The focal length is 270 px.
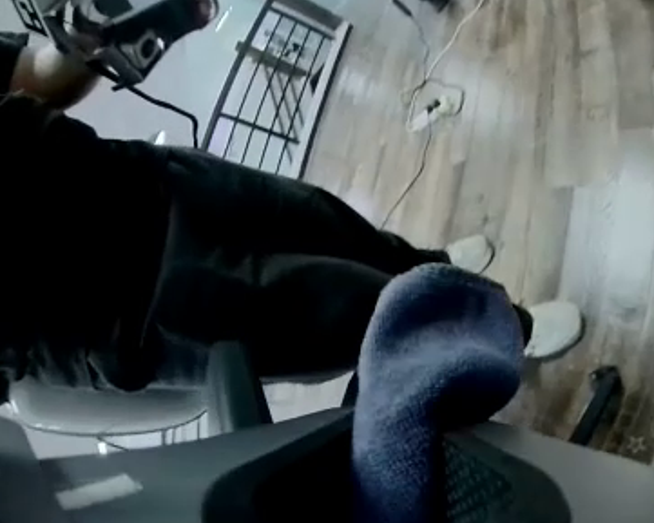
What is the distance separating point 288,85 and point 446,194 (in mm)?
2736

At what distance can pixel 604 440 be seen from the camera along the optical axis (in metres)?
0.303

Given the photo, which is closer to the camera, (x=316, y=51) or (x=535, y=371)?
(x=535, y=371)

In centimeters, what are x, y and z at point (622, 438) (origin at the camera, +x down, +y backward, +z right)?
(35.1, -27.0, 55.0)

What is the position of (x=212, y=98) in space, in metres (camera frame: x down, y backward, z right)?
(-1.863, -2.970, -1.386)

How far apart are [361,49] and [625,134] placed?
2.586m

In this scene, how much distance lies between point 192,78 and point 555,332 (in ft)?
12.835

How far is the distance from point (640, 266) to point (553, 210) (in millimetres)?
255

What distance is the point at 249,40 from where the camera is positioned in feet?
8.812

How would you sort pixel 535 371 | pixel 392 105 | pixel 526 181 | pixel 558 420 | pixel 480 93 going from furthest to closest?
1. pixel 392 105
2. pixel 480 93
3. pixel 526 181
4. pixel 535 371
5. pixel 558 420

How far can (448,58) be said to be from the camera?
103.6 cm

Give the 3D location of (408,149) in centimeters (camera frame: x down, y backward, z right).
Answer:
(-52.8, -118.7, 35.8)

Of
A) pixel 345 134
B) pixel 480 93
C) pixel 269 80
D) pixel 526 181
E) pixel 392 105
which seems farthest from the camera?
pixel 269 80

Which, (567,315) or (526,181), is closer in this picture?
(567,315)

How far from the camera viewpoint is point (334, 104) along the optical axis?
2563mm

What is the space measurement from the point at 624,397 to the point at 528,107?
824 mm

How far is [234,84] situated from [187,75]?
2.355 feet

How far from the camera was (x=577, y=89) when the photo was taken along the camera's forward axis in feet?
1.575

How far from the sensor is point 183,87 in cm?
285.1

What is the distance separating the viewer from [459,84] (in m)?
0.939

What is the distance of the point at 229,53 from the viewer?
292.6 centimetres

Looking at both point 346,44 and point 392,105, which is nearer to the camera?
point 392,105

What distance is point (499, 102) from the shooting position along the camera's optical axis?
2.418 ft
